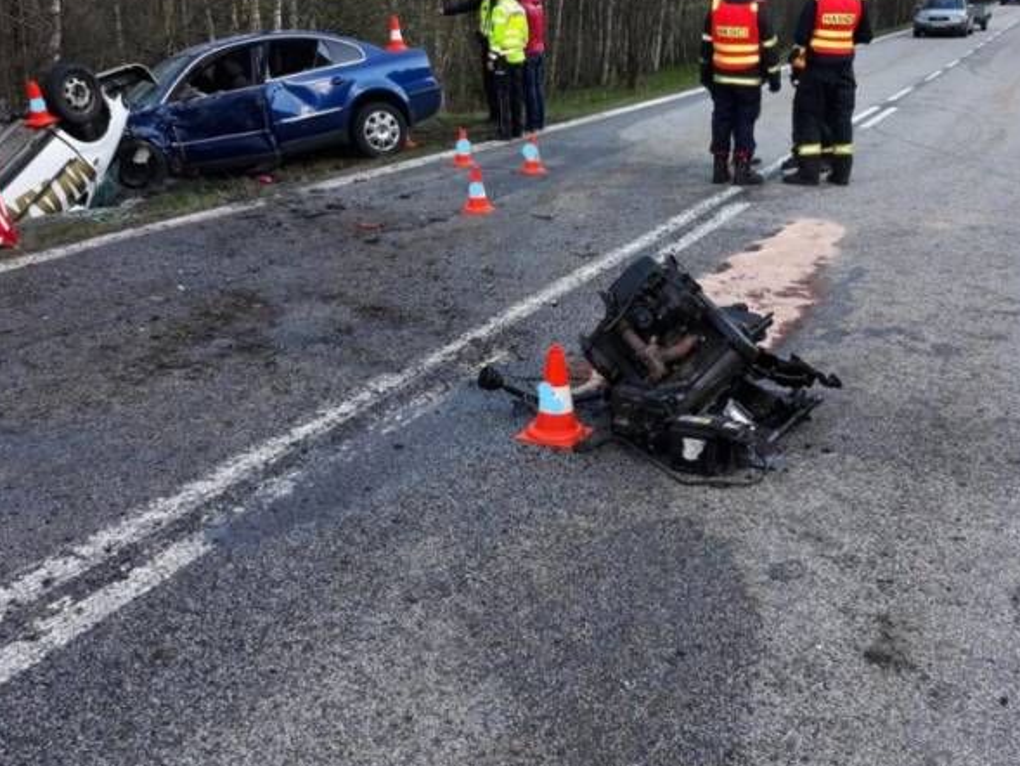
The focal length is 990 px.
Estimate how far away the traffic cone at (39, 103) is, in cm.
810.2
